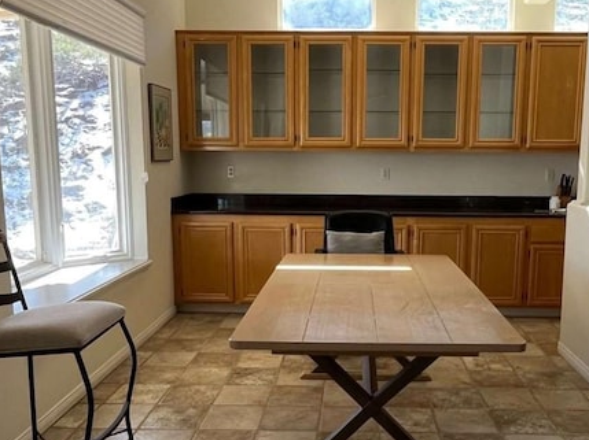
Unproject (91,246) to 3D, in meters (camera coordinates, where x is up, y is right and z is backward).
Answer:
(-0.17, -1.28, -3.83)

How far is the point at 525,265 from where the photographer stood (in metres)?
4.50

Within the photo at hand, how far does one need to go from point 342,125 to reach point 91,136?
1.97m

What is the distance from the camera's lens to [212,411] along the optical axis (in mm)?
2977

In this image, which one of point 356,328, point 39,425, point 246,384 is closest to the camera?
point 356,328

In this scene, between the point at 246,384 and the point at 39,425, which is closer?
the point at 39,425

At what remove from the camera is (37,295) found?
2959mm

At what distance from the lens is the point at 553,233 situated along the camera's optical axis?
445 cm

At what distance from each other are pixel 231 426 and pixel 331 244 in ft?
4.14

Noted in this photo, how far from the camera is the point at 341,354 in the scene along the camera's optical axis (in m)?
1.92

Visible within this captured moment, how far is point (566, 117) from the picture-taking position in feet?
15.0

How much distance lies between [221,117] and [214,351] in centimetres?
200

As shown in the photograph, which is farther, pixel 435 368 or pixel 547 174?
pixel 547 174

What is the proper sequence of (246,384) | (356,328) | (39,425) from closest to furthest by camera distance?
1. (356,328)
2. (39,425)
3. (246,384)

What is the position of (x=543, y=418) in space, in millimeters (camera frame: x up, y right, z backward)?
(-997, 1244, -2775)

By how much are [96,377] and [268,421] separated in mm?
1144

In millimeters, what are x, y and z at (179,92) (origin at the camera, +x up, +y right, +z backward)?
(1038, -932, -4927)

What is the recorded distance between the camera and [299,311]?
7.31 feet

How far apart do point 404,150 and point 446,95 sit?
0.56 metres

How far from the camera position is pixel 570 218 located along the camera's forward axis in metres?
3.56

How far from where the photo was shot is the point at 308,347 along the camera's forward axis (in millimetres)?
1875

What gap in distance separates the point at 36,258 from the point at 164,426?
4.09 feet

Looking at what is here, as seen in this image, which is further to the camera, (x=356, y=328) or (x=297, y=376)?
(x=297, y=376)
